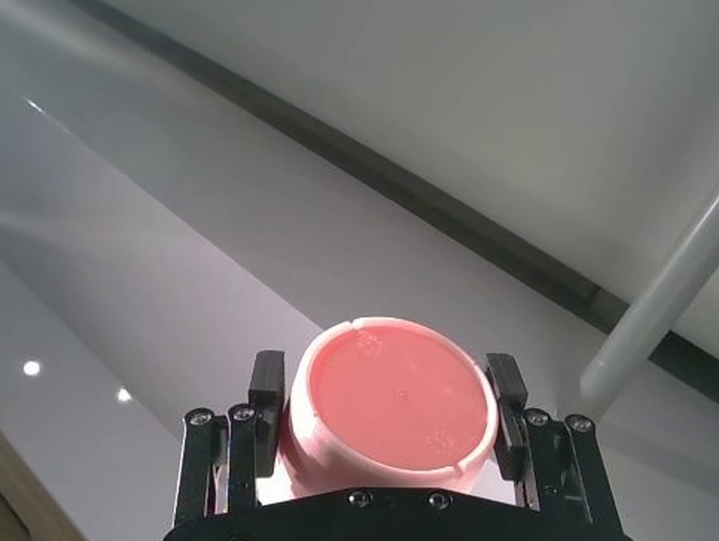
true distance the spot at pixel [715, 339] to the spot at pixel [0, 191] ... 1.460 m
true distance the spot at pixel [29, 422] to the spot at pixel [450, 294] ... 0.894 m
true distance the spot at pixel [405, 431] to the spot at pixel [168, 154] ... 0.971 m
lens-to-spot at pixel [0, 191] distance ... 1.349 m
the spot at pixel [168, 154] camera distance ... 1.018 m
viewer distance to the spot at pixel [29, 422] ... 1.157 m
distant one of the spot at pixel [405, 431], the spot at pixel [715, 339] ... The spot at pixel [715, 339]
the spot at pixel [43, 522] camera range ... 1.065 m
